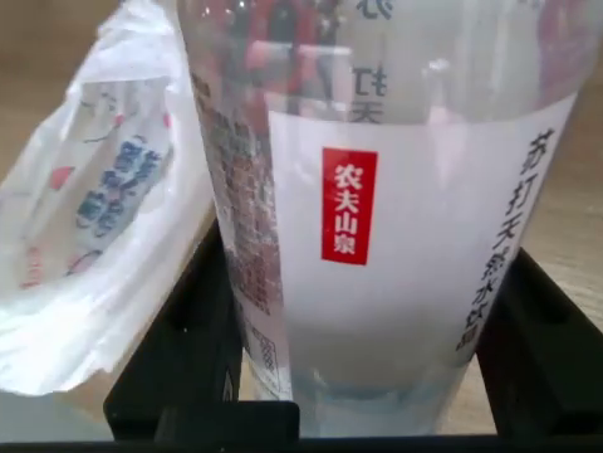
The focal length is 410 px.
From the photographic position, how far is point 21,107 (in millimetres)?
564

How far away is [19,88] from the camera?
0.586 metres

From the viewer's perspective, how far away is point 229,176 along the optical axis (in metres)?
0.068

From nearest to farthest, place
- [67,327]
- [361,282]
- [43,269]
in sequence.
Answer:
1. [361,282]
2. [67,327]
3. [43,269]

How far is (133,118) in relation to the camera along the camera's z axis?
1.440 ft

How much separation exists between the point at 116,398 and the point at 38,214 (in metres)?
0.417

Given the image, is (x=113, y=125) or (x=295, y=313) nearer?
(x=295, y=313)

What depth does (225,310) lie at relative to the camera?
3.49 inches

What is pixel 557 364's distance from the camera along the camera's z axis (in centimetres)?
7.3

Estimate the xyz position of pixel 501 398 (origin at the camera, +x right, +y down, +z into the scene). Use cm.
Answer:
(4.4, 3.7, 8.8)

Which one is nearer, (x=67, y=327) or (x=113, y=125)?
(x=67, y=327)

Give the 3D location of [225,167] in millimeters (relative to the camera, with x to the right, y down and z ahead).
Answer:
(-12, -10, 68)

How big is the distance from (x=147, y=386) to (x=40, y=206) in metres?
0.421

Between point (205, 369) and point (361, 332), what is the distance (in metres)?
0.029

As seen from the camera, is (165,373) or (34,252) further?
(34,252)

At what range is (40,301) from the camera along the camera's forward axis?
29.3 centimetres

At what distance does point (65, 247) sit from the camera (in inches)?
16.18

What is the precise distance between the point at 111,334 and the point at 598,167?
386mm

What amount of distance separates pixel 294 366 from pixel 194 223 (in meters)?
0.271

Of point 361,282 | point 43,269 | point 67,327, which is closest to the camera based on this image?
point 361,282

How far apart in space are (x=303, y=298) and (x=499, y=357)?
4.8 cm

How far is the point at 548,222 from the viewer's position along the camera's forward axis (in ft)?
0.927

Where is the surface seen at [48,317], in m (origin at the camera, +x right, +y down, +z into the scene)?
(-0.178, 0.064, 0.293)
